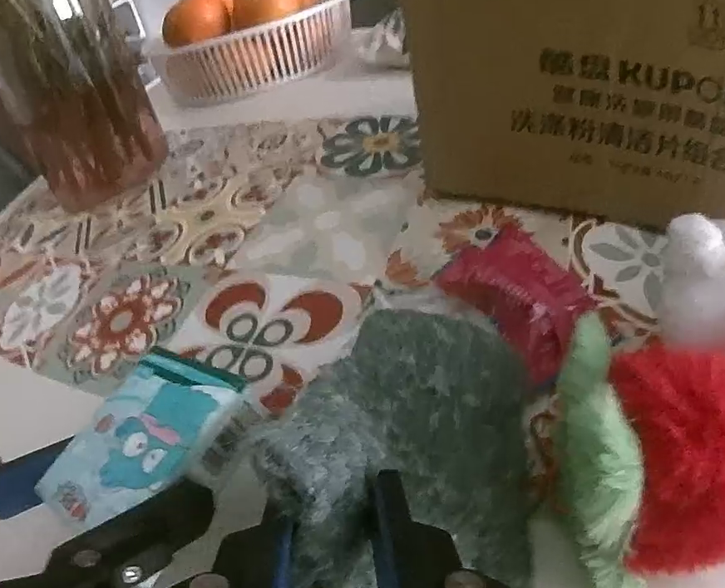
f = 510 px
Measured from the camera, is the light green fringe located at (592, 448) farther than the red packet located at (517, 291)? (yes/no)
No

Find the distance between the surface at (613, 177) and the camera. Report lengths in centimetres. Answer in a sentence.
The surface at (613, 177) sits about 24.0 cm away.

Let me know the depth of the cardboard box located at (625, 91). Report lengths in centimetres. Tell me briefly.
20.4 cm.

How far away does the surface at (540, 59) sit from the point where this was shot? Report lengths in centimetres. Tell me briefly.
21.3 cm from the camera.

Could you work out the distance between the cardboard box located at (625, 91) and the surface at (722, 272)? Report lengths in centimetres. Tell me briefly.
Somewhere around 10.4 cm.

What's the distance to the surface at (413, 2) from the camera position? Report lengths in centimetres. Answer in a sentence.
It's roughly 21.6 cm from the lens.

